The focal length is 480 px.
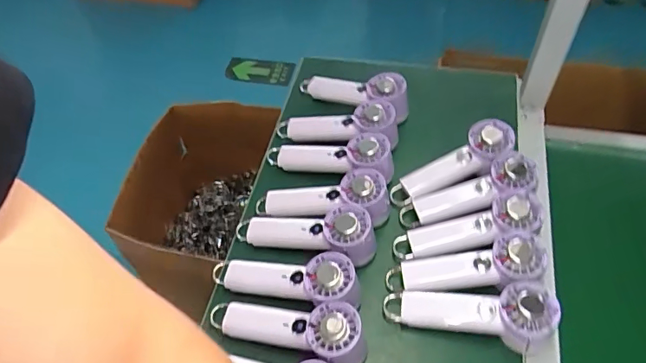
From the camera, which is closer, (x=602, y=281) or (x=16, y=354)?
(x=16, y=354)

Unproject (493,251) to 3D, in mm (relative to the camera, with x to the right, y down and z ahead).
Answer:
(216, 90, 614)

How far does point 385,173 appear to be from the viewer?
73.6 centimetres

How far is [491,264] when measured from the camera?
0.60 metres

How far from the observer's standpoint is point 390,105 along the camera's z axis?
2.499 ft

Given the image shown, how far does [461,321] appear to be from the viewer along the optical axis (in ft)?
1.93

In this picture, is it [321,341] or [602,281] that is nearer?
[321,341]

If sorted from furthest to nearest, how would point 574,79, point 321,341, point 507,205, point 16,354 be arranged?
point 574,79, point 507,205, point 321,341, point 16,354

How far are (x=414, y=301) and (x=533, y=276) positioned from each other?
14.6cm

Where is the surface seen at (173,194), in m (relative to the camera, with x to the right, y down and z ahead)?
(-0.502, 0.042, 1.624)

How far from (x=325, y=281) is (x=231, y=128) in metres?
0.87

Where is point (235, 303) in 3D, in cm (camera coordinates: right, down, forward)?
(-11.5, 16.1, 63.3)

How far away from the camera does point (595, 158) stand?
0.77m

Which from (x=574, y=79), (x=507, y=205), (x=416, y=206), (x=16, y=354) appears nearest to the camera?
(x=16, y=354)

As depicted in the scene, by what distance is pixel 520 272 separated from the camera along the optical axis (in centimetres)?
58.5

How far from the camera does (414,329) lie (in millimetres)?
613

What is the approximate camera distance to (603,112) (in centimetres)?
114.0

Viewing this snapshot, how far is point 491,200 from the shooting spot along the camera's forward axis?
665 mm

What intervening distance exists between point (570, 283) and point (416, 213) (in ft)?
0.97

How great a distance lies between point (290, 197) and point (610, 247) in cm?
50.1

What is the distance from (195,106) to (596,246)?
1007 millimetres

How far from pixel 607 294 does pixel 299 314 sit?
496 mm

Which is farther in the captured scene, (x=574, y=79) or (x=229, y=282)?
(x=574, y=79)
